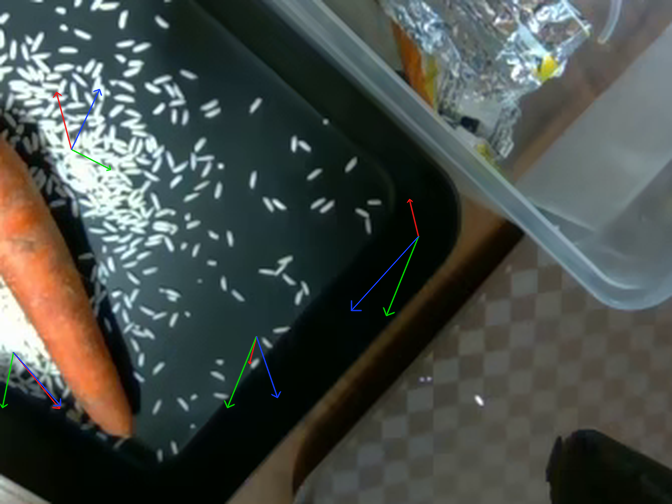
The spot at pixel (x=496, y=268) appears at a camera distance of 11.9 inches.
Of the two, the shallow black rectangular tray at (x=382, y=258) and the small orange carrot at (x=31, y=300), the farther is the shallow black rectangular tray.
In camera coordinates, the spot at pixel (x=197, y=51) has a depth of 9.3 inches.
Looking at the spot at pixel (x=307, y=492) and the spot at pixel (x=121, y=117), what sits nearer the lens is the spot at pixel (x=121, y=117).
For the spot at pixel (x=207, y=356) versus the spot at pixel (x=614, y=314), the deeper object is the spot at pixel (x=614, y=314).
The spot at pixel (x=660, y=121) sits 9.6 inches from the camera.
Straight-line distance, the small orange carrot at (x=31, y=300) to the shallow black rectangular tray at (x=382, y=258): 5.5 inches.
